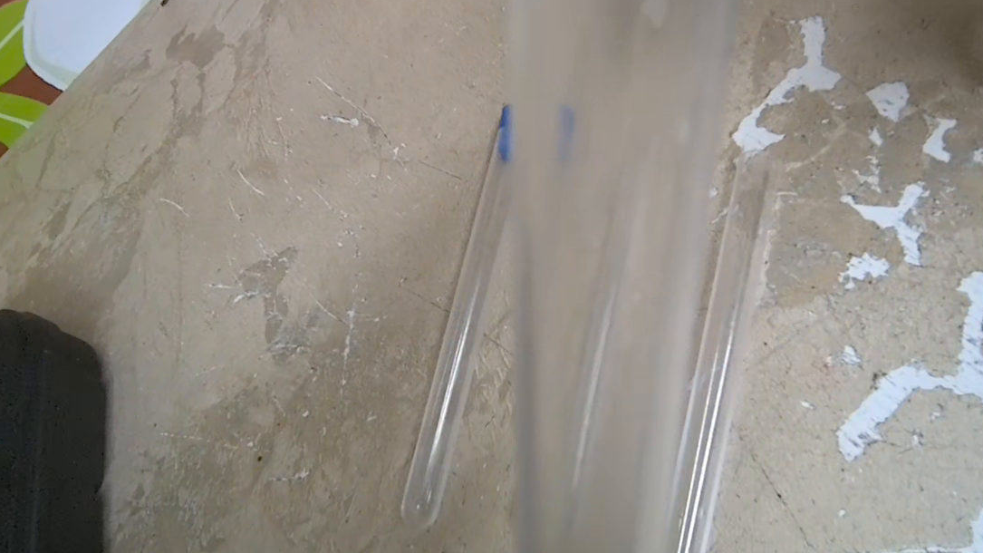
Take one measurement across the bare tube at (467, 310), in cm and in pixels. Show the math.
Physical size ≈ 15.1 cm
Edges: (416, 526), (508, 138)
Size in the image = √((508 − 416)² + (526 − 138)²) = 399 px
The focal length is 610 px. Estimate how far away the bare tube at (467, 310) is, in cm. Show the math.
Distance from the camera = focal length × physical size / size in the image = 610 × 15.1 / 399 = 23.1 cm
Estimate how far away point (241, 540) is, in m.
0.24
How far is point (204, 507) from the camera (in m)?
0.26
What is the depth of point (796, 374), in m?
0.20
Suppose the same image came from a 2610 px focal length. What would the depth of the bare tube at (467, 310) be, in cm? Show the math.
Distance from the camera = focal length × physical size / size in the image = 2610 × 15.1 / 399 = 98.8 cm
